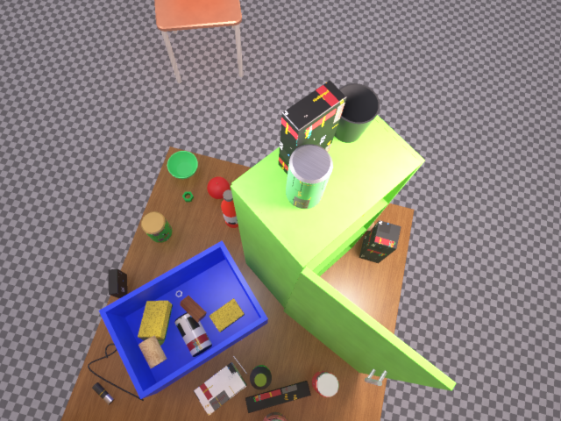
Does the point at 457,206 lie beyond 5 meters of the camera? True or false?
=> false
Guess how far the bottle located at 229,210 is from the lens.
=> about 1.2 meters
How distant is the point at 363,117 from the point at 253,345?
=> about 0.8 meters
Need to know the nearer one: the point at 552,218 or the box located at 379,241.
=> the box located at 379,241
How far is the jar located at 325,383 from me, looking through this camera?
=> about 1.1 meters
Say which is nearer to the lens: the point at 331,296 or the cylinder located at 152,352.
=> the point at 331,296
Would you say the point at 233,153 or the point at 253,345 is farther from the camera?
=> the point at 233,153
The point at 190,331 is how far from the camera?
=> about 1.2 meters
